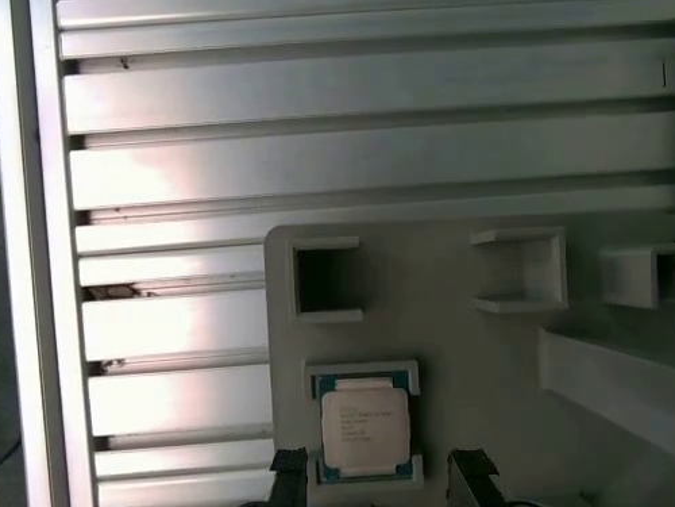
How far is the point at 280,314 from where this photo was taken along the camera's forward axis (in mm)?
275

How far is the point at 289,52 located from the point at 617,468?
0.280 metres

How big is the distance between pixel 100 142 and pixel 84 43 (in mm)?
52

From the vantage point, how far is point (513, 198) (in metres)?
0.283

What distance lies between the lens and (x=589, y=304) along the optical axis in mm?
277

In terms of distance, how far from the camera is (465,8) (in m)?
0.283

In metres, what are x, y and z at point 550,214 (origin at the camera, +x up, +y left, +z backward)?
(0.021, -0.112, -0.279)

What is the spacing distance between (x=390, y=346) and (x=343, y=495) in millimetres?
81

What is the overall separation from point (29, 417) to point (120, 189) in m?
0.128

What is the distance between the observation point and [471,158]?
0.927ft

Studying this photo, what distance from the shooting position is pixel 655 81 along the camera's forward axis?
28.4cm

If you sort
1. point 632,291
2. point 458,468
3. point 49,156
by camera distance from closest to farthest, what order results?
point 458,468 → point 632,291 → point 49,156

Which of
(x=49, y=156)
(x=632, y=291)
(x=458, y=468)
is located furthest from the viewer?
(x=49, y=156)

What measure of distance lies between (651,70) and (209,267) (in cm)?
25.9

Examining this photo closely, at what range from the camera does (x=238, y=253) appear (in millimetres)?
282

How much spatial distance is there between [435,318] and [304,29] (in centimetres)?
16.6

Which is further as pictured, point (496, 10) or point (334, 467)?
point (496, 10)

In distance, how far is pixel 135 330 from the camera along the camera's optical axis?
281 millimetres

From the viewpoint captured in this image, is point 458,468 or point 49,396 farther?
point 49,396

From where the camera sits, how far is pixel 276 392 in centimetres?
27.5

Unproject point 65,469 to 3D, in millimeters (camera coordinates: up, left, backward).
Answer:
(-115, 144, -281)

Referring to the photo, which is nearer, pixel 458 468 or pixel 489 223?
pixel 458 468

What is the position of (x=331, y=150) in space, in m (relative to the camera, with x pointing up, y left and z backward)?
(0.054, 0.003, -0.282)
